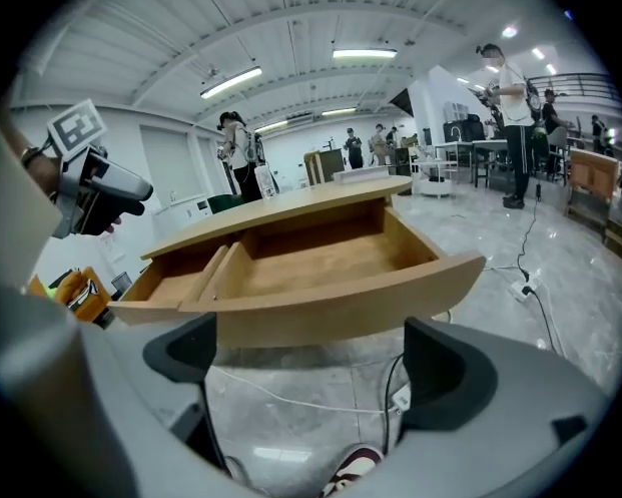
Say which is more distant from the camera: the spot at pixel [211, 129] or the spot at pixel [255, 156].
The spot at pixel [211, 129]
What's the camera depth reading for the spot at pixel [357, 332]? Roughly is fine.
16 cm
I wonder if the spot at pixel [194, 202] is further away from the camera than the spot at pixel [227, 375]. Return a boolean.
True
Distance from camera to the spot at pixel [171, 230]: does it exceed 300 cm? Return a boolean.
False
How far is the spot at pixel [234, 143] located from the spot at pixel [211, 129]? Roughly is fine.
350 cm
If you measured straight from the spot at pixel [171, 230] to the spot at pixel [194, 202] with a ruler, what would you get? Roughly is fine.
68 cm
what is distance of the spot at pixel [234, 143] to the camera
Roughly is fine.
145 cm
